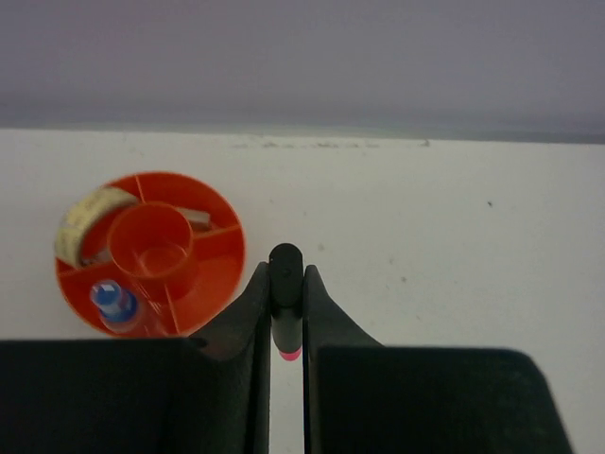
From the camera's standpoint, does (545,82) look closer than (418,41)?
No

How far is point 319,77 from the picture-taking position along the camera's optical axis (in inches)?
17.44

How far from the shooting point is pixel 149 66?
0.40 meters

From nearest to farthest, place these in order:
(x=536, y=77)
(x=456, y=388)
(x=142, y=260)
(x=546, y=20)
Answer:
(x=456, y=388) < (x=142, y=260) < (x=546, y=20) < (x=536, y=77)

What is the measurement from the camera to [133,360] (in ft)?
0.13

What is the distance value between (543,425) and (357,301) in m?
0.39

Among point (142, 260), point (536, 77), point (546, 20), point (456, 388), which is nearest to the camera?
point (456, 388)

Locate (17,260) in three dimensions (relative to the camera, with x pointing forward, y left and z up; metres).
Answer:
(0.362, 0.289, -0.030)

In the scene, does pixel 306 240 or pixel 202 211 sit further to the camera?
pixel 306 240

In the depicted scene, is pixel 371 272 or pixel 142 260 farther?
pixel 371 272

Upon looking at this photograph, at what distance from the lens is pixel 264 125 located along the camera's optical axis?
49.7 centimetres

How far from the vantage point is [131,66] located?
1.283 ft

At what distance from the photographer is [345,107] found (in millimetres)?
502

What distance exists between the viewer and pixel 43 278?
36.0cm

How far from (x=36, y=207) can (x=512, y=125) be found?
0.67 metres

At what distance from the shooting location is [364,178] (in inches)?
19.39

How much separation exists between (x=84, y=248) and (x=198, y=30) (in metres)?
0.23

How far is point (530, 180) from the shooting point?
557 millimetres

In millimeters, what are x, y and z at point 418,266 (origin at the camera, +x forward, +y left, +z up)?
(458, -136, -45)

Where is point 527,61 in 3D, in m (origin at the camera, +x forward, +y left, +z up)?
(0.463, -0.279, 0.215)

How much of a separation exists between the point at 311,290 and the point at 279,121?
424 millimetres

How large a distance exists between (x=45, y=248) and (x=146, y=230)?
141mm

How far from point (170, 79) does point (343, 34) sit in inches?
7.85
